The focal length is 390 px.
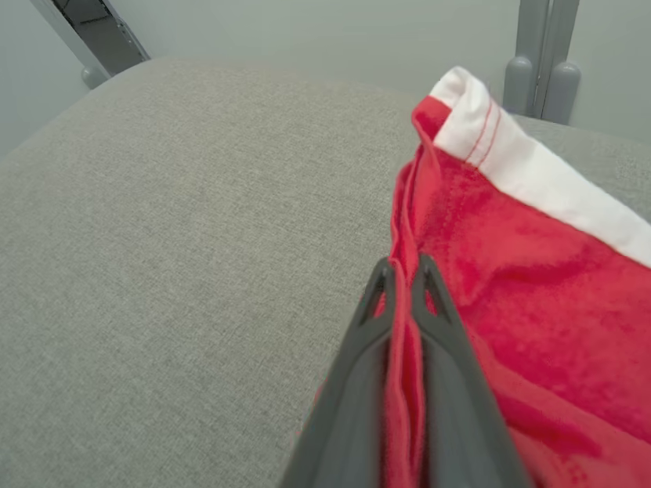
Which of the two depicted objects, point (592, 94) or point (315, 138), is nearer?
point (315, 138)

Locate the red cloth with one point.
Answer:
(555, 309)

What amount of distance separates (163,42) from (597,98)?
40.33 inches

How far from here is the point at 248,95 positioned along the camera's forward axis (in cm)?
40.4

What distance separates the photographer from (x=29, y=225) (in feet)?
1.222

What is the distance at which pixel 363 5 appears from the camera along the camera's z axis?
624mm

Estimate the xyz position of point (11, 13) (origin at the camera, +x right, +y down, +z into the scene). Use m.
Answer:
(-0.569, -0.419, 0.756)

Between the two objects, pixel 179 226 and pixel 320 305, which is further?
pixel 179 226

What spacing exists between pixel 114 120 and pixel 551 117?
24.00 inches

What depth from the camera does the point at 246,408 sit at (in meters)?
0.214

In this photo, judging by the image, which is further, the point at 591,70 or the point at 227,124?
the point at 591,70

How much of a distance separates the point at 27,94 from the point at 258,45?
45.8 cm

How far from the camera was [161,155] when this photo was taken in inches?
14.74

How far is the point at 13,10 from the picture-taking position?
0.758 meters

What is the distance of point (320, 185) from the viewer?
11.55 inches

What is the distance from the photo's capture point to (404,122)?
0.316 metres

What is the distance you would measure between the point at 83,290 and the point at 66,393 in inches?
2.88

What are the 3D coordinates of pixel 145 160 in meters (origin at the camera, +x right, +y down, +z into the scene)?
(-0.161, -0.076, 0.376)
